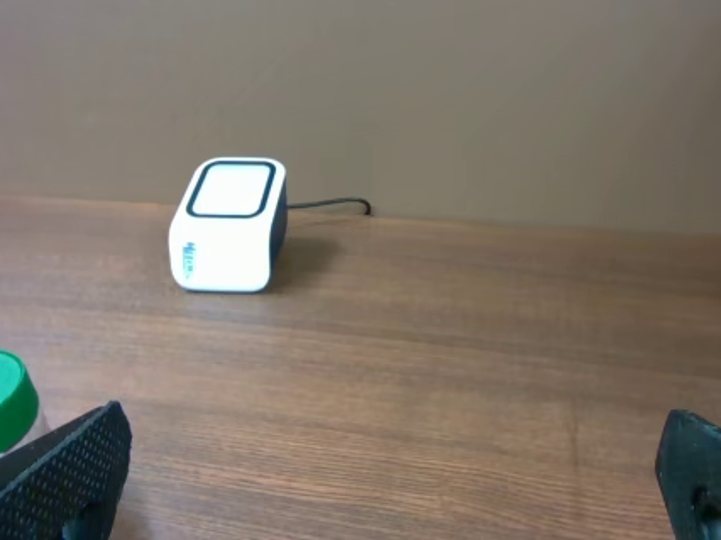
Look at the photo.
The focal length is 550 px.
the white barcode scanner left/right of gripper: Left.
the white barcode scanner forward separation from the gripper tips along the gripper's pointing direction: 14 in.
